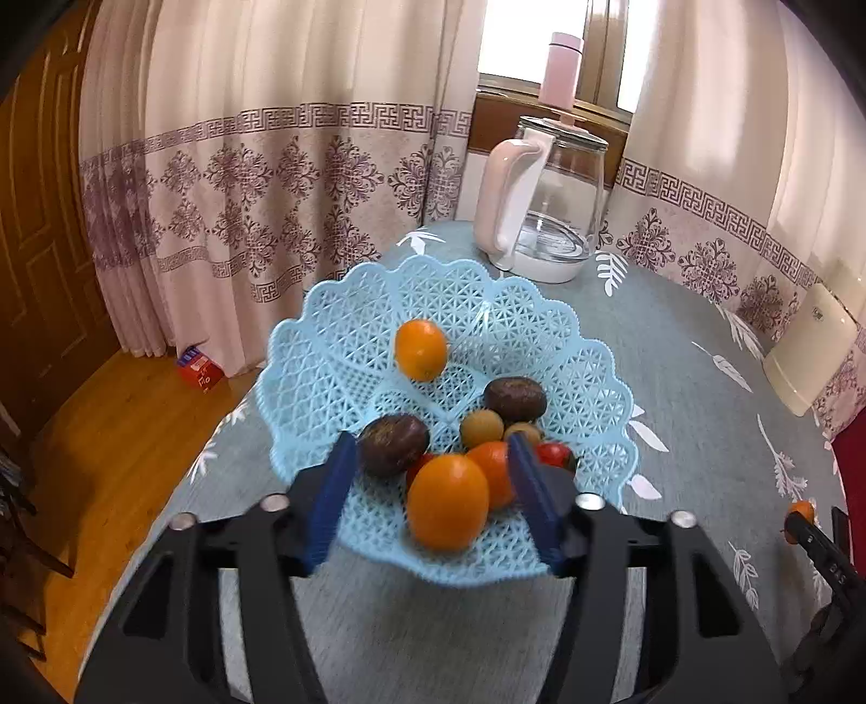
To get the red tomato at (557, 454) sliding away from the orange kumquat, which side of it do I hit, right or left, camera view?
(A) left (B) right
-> A
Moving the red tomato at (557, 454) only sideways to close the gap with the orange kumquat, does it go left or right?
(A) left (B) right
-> A
